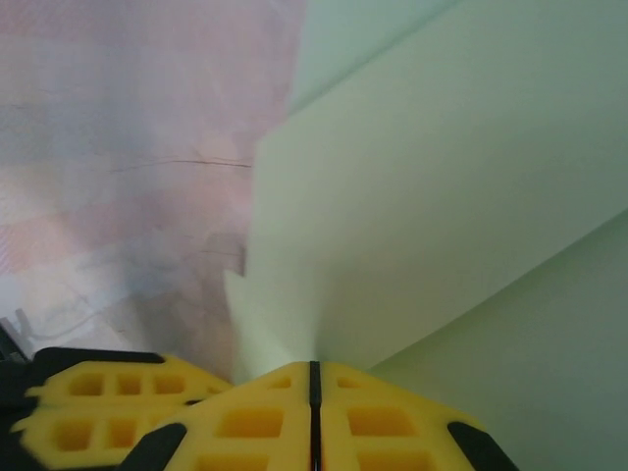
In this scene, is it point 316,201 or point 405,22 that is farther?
point 316,201

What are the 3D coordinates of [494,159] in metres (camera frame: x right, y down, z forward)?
(0.031, -0.013, 0.064)

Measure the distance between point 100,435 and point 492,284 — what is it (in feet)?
0.342

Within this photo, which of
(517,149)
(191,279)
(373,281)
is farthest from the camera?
(191,279)

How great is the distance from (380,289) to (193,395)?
0.249 feet

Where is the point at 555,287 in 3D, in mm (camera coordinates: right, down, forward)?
(41, 8, 63)

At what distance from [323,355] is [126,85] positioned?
4.18 inches

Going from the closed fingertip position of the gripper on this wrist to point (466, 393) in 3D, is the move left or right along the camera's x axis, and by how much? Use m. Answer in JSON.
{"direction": "right", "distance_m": 0.031}

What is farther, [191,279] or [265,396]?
[191,279]

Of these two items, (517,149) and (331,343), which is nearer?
(517,149)

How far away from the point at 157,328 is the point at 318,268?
4.03 inches

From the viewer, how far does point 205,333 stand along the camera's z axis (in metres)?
0.140

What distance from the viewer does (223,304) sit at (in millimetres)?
128

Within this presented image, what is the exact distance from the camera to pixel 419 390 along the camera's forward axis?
0.283 feet

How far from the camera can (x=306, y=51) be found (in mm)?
80

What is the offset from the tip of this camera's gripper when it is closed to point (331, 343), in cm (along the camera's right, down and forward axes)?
(0.4, -0.7, 0.7)

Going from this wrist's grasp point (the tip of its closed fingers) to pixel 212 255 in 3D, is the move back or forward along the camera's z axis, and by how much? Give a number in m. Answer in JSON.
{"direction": "forward", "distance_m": 0.030}

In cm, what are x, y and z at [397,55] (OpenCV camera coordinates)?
(1.6, -3.2, 6.8)

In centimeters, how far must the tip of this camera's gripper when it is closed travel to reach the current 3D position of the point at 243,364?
4.5

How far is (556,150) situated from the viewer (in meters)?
0.058

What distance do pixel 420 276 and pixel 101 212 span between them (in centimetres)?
14.5

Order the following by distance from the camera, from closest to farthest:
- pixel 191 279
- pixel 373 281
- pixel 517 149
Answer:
pixel 517 149, pixel 373 281, pixel 191 279

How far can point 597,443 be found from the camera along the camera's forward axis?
2.62 inches

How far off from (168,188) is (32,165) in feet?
0.424

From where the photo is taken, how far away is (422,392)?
3.38 inches

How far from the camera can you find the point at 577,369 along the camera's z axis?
0.065m

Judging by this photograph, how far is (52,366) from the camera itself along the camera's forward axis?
119 millimetres
